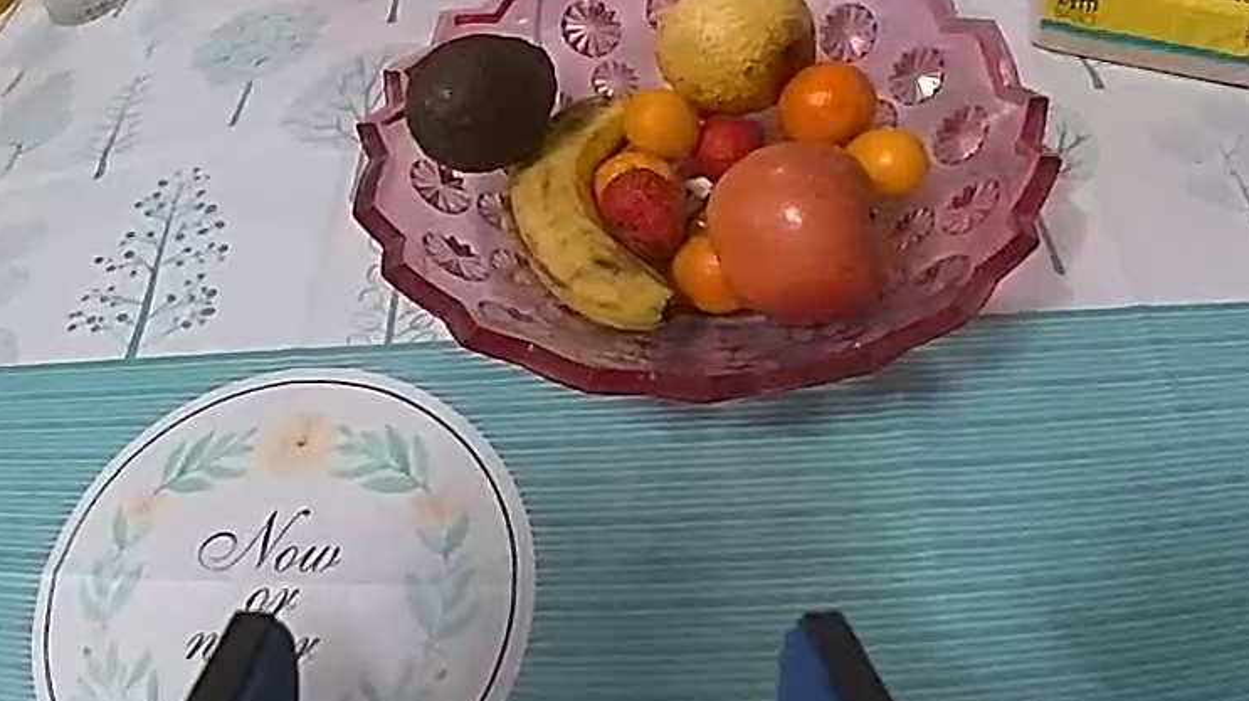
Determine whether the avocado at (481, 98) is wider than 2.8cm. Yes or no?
yes

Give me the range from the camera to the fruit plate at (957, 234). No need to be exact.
37cm

